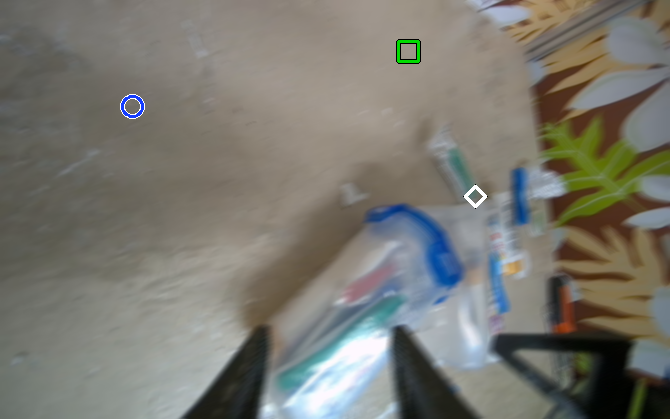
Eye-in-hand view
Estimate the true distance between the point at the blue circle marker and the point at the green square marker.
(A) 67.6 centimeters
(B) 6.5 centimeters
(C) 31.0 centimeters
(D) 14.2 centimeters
C
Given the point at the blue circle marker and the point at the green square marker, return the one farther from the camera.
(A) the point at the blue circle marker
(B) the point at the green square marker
B
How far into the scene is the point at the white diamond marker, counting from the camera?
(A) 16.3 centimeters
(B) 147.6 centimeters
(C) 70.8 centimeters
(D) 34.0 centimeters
D
